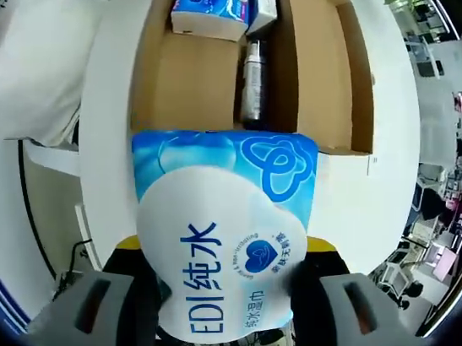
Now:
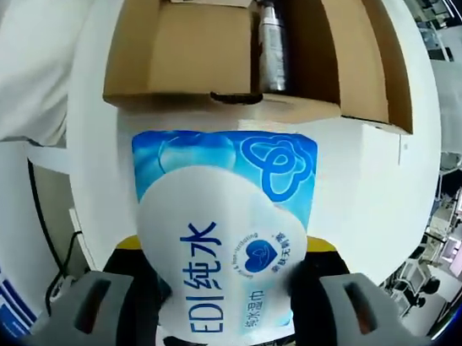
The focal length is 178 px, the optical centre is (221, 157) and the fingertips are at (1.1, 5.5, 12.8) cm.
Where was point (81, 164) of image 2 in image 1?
[90, 167]
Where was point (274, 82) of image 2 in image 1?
[251, 113]
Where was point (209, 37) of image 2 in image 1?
[202, 70]
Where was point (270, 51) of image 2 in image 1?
[251, 87]
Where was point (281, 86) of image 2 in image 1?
[257, 116]
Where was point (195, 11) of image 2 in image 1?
[192, 43]
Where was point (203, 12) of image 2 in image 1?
[199, 44]
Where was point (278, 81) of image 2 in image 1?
[254, 112]
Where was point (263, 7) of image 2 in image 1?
[251, 42]
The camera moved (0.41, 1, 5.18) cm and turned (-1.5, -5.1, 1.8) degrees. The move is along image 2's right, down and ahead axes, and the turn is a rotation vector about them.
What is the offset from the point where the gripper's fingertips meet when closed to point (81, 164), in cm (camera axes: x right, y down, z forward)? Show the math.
In image 1: (90, 167)
Lens distortion: too large to triangulate
Depth by eye ≈ 16.3 cm
Right of the camera ≈ -16.6 cm
Down from the camera ≈ 0.9 cm
From the fingertips = (right, down, depth) − fingertips = (-16.6, 0.9, 16.3) − (1.1, 5.5, 12.8) = (-17.7, -4.6, 3.5) cm
Between the fingers? no
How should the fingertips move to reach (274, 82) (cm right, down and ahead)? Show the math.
In image 1: (251, 113)
Lens distortion: too large to triangulate
Depth by eye ≈ 15.0 cm
Right of the camera ≈ 4.9 cm
Down from the camera ≈ -7.0 cm
From the fingertips = (right, down, depth) − fingertips = (4.9, -7.0, 15.0) − (1.1, 5.5, 12.8) = (3.8, -12.5, 2.2) cm
Between the fingers? no
